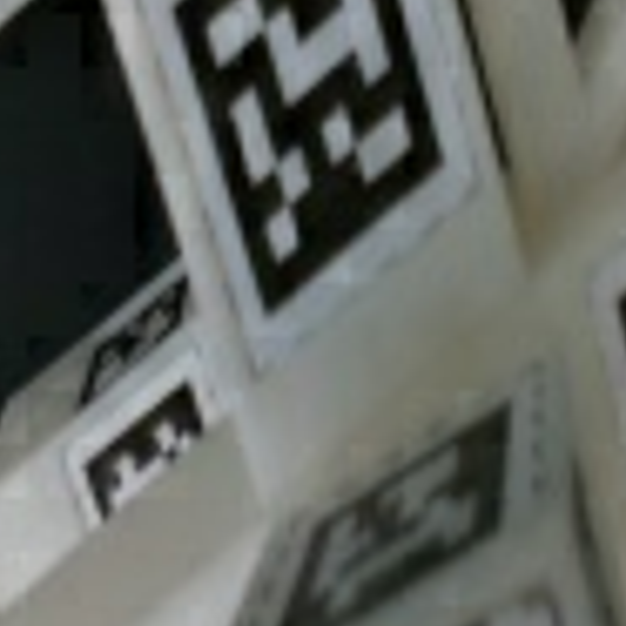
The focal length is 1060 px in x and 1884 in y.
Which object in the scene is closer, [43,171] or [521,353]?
[521,353]

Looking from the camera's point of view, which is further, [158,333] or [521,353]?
[158,333]

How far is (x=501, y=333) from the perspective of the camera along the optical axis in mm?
109

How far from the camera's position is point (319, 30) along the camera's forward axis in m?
0.105

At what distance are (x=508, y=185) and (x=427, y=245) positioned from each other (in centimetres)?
1.3

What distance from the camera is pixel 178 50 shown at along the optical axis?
105mm

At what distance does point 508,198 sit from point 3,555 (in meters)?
0.108

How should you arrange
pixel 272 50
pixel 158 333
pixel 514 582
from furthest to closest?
1. pixel 158 333
2. pixel 272 50
3. pixel 514 582

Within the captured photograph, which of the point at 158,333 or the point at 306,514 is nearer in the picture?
the point at 306,514

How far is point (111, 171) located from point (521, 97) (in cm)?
11.0

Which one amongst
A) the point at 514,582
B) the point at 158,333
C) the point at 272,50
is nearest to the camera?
the point at 514,582

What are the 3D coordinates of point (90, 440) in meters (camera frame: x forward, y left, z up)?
(0.185, 0.038, -0.012)

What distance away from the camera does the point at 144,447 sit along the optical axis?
7.31 inches

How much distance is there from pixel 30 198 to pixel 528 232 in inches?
4.72

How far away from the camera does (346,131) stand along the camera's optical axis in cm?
10.6

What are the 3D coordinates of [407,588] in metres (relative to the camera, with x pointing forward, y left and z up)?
(0.081, -0.007, -0.012)

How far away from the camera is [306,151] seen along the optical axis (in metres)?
0.107

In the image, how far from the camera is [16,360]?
8.26 inches

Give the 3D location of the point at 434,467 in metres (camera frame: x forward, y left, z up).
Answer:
(0.097, -0.011, -0.008)

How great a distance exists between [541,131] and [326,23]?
2.6 centimetres

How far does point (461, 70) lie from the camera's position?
105 millimetres

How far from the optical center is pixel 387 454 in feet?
0.351
